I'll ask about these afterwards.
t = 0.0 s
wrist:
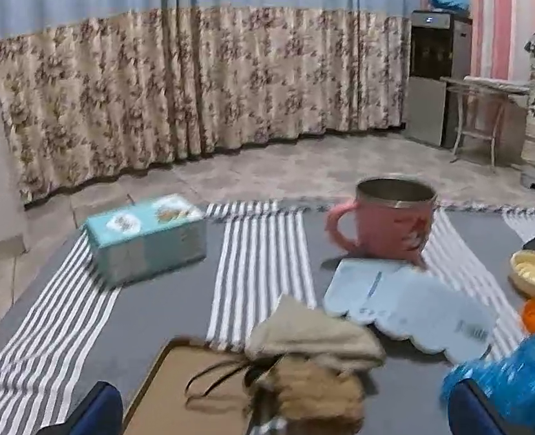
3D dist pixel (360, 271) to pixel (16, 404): 11 inches.
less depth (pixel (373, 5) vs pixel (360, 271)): Pixel (360, 271).
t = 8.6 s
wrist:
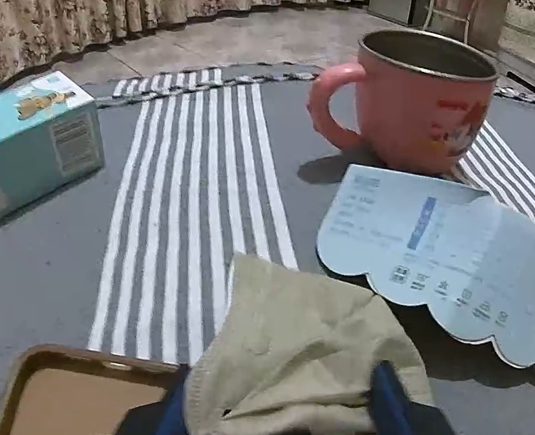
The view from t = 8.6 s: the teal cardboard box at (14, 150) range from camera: 7 inches.
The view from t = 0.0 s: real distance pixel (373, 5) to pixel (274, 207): 107 inches.
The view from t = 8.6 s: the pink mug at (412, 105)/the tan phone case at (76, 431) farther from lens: The pink mug.
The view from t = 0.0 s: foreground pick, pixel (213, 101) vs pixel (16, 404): Pixel (16, 404).
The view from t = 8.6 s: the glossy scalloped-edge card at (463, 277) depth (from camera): 5 inches.
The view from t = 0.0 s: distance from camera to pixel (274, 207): 19 inches.
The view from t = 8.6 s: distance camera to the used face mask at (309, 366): 4 inches.
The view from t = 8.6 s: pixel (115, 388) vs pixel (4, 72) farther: Pixel (4, 72).
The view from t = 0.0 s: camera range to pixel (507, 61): 90 inches.
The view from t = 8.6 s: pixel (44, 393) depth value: 4 inches.
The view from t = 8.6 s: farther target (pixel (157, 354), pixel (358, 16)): Pixel (358, 16).
